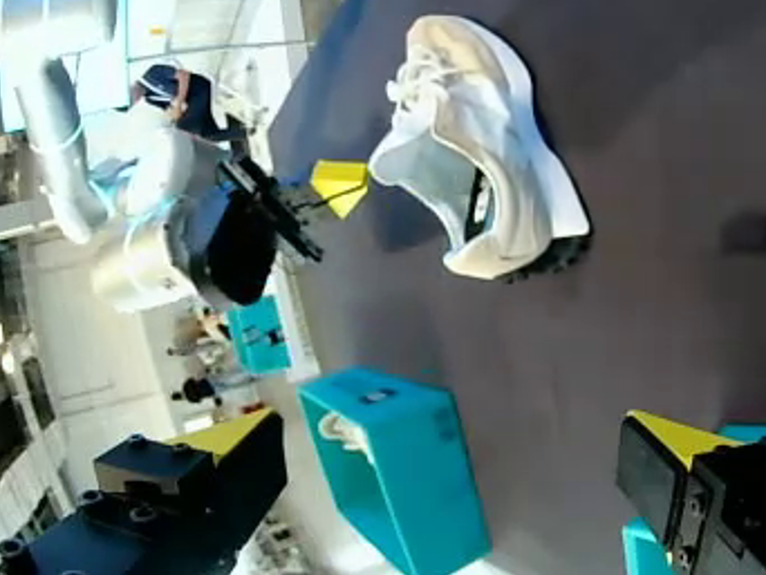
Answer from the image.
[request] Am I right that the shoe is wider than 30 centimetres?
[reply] No
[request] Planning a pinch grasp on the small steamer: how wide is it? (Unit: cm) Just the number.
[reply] No small steamer in view
